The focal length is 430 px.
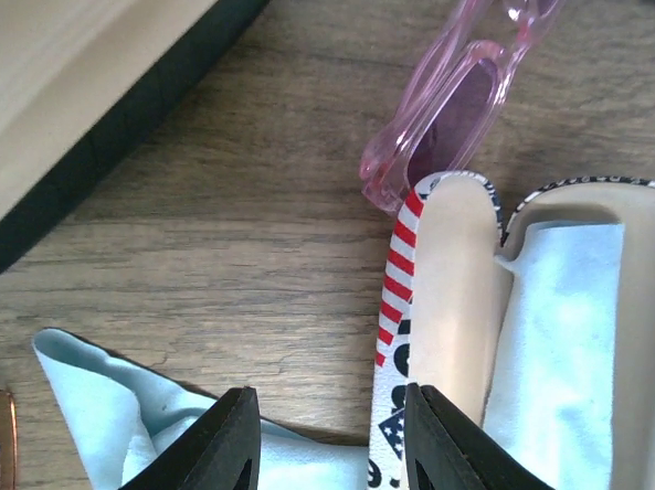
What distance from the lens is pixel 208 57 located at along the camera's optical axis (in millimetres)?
117

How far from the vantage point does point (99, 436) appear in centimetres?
15.9

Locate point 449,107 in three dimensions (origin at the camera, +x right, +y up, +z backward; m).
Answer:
(0.047, 0.054, -0.169)

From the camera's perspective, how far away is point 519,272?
15.0 cm

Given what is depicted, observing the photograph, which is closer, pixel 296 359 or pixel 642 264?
pixel 642 264

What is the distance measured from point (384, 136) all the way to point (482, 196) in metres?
0.043

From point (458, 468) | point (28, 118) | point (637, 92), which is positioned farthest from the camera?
point (637, 92)

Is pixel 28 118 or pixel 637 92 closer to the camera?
pixel 28 118

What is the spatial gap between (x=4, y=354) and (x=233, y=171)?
0.366ft

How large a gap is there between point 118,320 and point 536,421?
15.9 cm

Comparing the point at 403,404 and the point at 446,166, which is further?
the point at 446,166

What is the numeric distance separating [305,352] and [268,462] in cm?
4.4

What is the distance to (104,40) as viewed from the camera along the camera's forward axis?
0.500 feet

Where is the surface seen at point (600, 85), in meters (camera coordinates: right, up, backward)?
(0.110, 0.064, -0.173)

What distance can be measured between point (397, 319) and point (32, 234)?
0.339 ft

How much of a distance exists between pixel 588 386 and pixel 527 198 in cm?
7.1

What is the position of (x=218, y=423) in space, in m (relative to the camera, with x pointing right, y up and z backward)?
(-0.019, -0.030, -0.073)

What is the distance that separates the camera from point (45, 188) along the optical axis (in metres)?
0.113

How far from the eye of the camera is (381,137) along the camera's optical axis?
0.168 m

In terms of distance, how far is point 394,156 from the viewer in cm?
16.6

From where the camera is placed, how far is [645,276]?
5.57 inches

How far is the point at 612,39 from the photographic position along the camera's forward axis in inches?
6.78

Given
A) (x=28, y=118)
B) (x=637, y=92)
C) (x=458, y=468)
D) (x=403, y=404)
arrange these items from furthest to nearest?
1. (x=637, y=92)
2. (x=28, y=118)
3. (x=403, y=404)
4. (x=458, y=468)
